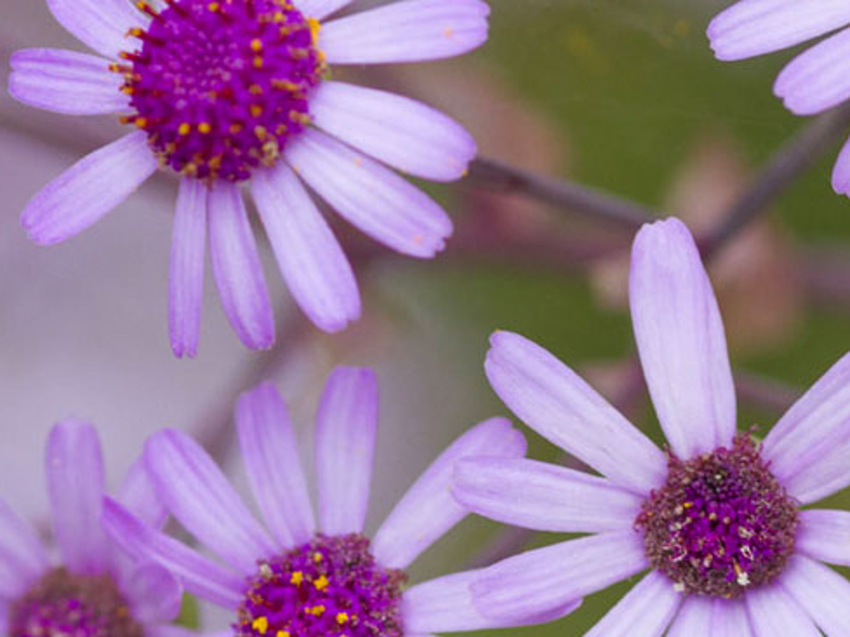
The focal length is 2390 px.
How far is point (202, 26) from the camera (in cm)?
13.9
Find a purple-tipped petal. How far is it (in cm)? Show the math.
Location: (680, 340)
Edge pixels: (657, 223), (704, 453)
Size in the image = sqrt((704 - 657)**2 + (453 - 223)**2) = 235 px
True size ~ 1.3 cm
Distance = focal length * true size / size in the image = 2390 * 1.3 / 235 = 13.2 cm
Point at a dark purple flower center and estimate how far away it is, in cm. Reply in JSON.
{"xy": [221, 77], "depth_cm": 13.8}
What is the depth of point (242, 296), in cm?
13.6
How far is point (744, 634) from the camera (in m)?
0.134
